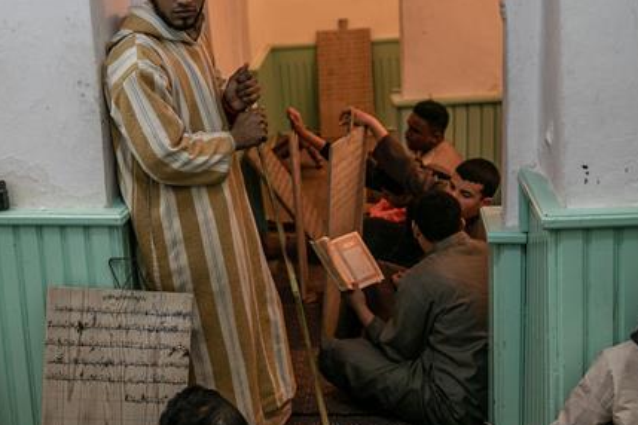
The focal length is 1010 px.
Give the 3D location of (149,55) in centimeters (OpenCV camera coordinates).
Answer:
(-60, -56, 353)

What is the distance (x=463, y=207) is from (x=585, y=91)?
1.78 m

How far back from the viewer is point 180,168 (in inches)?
139

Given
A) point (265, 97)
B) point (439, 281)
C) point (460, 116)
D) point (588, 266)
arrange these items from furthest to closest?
point (265, 97) → point (460, 116) → point (439, 281) → point (588, 266)

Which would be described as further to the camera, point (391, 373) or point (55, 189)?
point (391, 373)

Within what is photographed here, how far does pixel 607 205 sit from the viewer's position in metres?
3.40

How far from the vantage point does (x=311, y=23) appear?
1123cm

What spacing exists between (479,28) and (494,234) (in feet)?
12.0

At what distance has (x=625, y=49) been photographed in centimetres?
328

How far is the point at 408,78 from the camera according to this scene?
7.30 metres

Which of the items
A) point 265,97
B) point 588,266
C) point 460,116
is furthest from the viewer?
point 265,97

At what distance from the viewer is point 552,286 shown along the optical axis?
3414 millimetres

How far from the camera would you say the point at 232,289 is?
12.4 feet

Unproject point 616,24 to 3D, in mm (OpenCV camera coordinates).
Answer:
(931, -596, 3270)

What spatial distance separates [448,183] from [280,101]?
224 inches

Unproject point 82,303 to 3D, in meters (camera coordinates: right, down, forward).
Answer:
(-0.88, 0.34, 3.69)

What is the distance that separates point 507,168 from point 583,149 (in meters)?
0.55

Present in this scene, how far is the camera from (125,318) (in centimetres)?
367

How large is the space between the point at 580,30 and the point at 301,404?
86.2 inches

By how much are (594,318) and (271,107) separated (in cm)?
721

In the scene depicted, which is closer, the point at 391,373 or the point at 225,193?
the point at 225,193

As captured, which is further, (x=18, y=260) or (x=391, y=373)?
(x=391, y=373)

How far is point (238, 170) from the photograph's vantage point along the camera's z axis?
13.0 ft
